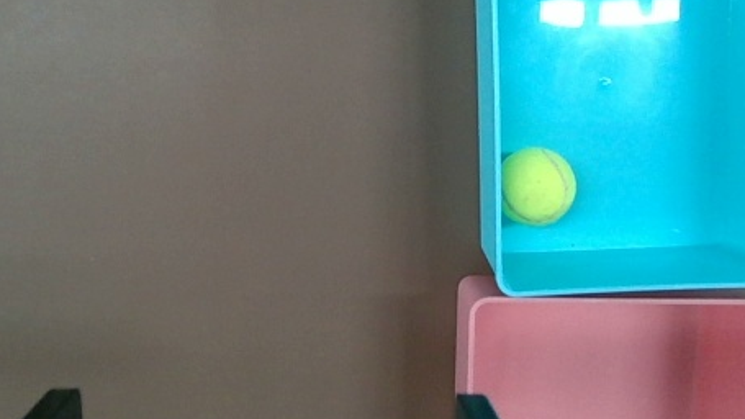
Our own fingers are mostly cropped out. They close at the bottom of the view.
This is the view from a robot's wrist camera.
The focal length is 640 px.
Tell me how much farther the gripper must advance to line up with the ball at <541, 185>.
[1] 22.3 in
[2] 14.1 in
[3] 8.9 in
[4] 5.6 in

2

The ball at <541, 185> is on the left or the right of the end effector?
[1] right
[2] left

1

